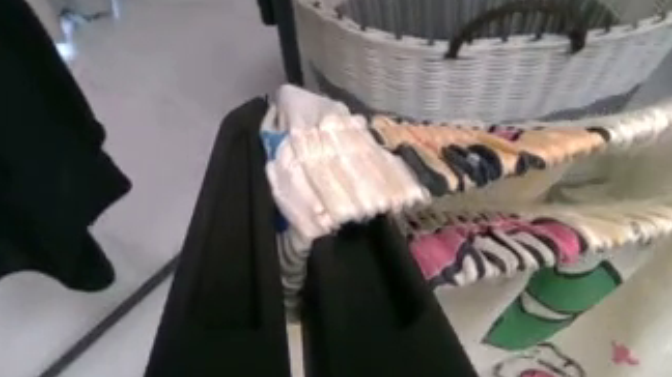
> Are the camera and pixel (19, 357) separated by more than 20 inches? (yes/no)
yes
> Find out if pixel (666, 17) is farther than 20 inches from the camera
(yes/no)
yes
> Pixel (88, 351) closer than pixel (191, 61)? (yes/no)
yes
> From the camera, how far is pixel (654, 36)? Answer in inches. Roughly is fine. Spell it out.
thirty-three inches
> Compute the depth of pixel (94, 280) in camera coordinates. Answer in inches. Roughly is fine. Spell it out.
thirty-one inches
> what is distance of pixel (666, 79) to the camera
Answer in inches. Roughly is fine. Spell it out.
fifty-two inches
